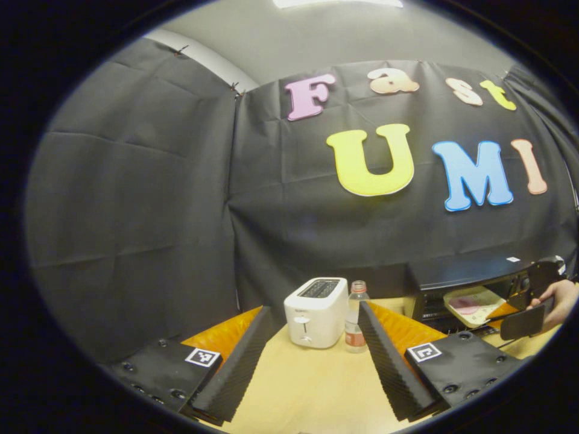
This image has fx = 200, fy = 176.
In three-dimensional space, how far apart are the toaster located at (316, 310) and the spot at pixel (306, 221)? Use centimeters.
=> Close to 53.0 centimeters.
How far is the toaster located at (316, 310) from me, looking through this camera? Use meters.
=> Maybe 0.415 meters.
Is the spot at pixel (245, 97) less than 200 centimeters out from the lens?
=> Yes
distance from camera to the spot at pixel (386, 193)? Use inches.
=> Close to 28.3 inches.
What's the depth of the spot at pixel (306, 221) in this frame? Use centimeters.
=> Somewhere near 89.0 centimeters.
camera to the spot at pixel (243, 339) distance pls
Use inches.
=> Looks like 3.6 inches.
